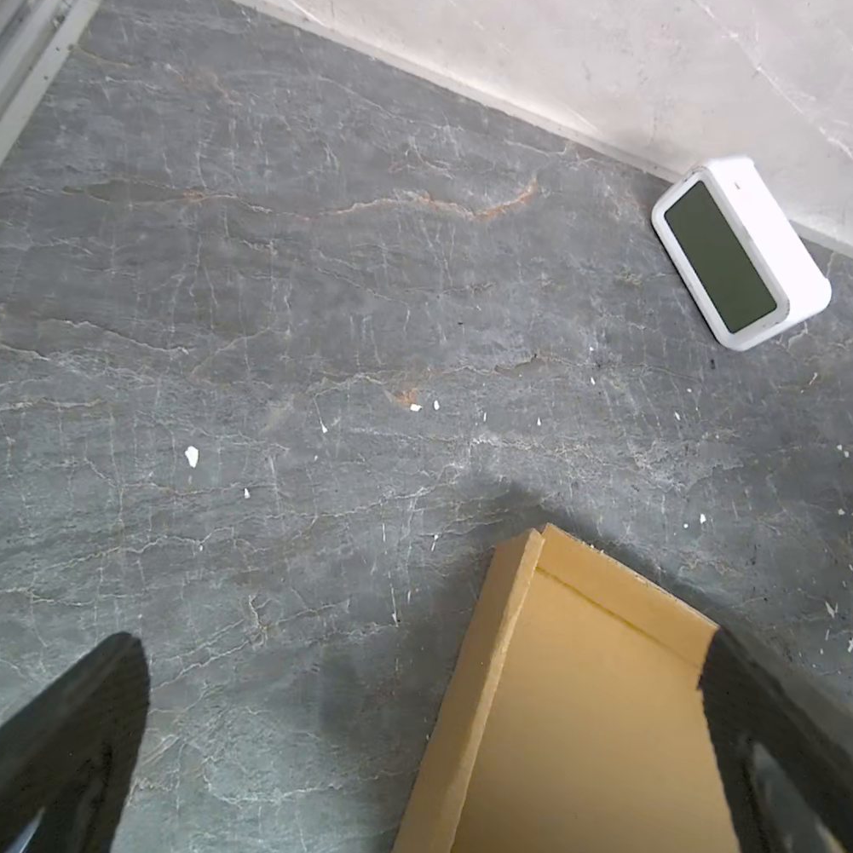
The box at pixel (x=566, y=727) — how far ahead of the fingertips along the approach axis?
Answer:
Estimated 12.8 centimeters.
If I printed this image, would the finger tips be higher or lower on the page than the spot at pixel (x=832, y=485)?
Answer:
In the image, the finger tips appear lower than the spot at pixel (x=832, y=485).
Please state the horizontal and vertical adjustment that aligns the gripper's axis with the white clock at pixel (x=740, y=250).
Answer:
It's 24.1 centimeters right and 4.8 centimeters down in the gripper's frame.
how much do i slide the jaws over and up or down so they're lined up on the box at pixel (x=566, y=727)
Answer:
Roughly 7.8 centimeters right and 22.7 centimeters down.
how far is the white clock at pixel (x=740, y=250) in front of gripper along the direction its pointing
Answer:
Something like 35.0 centimeters.
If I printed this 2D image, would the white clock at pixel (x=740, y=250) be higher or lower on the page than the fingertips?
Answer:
In the 2D image, the white clock at pixel (x=740, y=250) appears higher than the fingertips.
